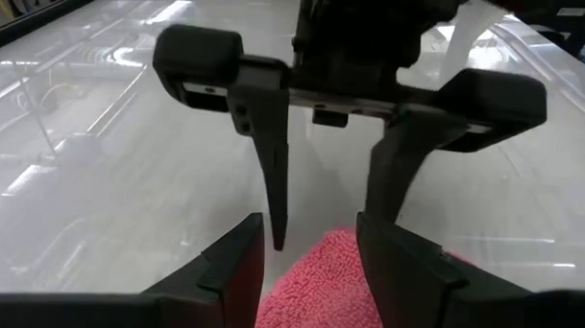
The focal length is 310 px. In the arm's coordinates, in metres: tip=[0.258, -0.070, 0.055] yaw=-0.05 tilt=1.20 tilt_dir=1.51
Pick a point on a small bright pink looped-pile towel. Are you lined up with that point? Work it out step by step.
Small bright pink looped-pile towel: pixel (317, 311)
Where the gripper would land if it went straight down: (297, 308)
Error right in the image ≈ 0.010 m
Error up in the image ≈ -0.001 m
Image right, in the arm's axes = (cos(yaw), sin(yaw)) = (cos(-0.05), sin(-0.05)) = (0.999, -0.050)
Image up, in the arm's axes = (-sin(yaw), cos(yaw)) = (0.050, 0.999)
Move = error right × image right + error up × image up = 0.010 × (0.999, -0.050) + (-0.001) × (0.050, 0.999) = (0.010, -0.001) m
Goal = tip + move = (0.258, -0.070) + (0.010, -0.001) = (0.268, -0.071) m
Length of the move = √(0.010² + (-0.001)²) = 0.010 m
Lined up (within 0.02 m)? 0.010 < 0.02, so yes
